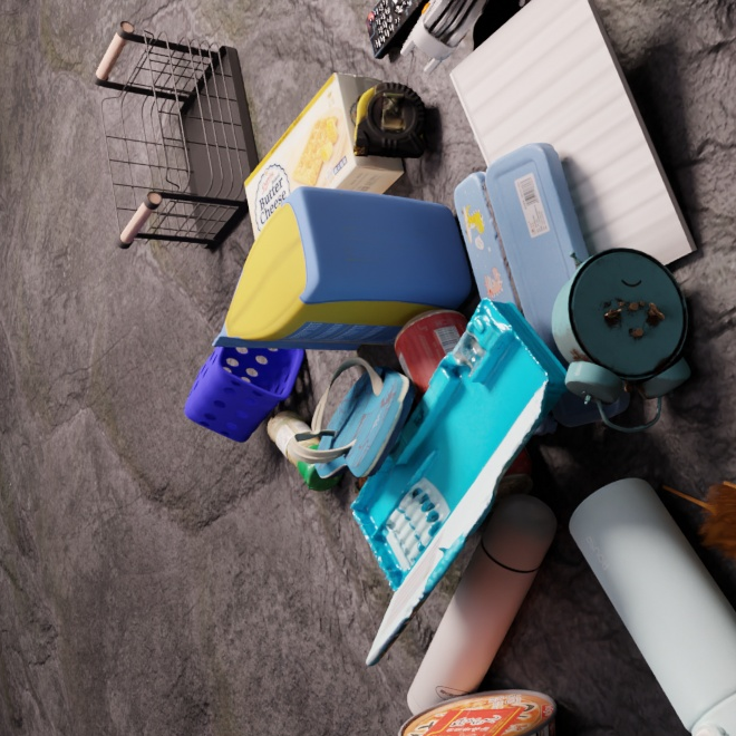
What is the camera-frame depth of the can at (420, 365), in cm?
83.8
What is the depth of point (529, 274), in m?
0.753
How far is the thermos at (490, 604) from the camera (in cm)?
83.4
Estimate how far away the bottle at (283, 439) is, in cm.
107.5
